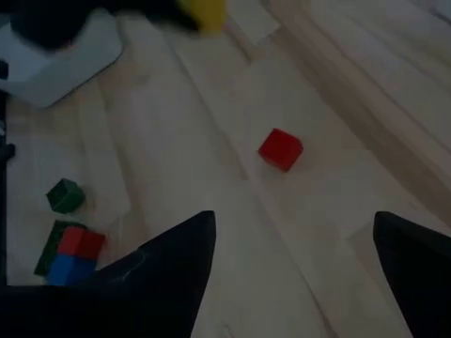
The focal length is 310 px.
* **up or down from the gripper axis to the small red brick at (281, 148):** down
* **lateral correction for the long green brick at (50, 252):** left
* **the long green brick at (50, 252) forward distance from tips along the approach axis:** 7.5 inches
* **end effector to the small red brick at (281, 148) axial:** 7.3 inches
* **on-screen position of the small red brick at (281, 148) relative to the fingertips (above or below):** above
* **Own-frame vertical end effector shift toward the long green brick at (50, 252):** down
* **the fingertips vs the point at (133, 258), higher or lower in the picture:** higher
